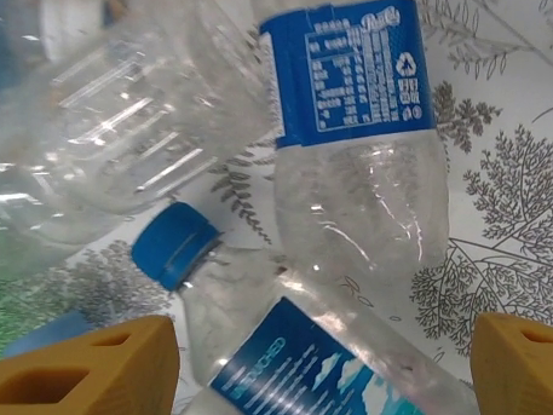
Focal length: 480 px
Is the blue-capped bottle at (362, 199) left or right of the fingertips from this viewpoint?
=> right
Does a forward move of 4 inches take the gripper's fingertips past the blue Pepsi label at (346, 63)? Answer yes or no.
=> yes
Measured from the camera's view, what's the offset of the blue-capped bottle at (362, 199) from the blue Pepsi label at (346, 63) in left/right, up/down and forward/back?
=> 0.2 inches right / 1.6 inches down / 0.1 inches forward
